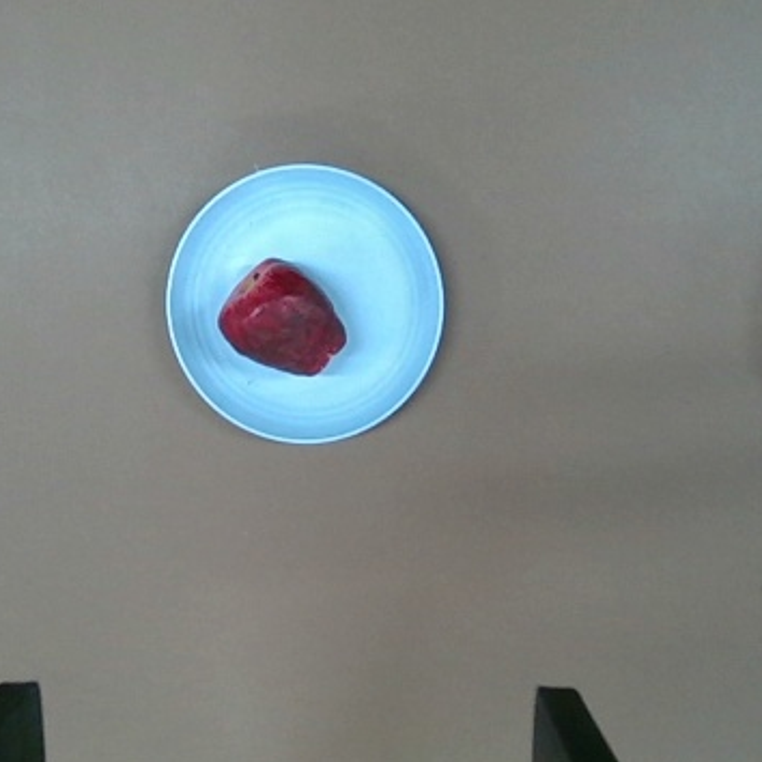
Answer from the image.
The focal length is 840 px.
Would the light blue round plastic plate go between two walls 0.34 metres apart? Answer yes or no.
yes

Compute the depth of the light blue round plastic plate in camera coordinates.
The light blue round plastic plate sits about 0.600 metres away.

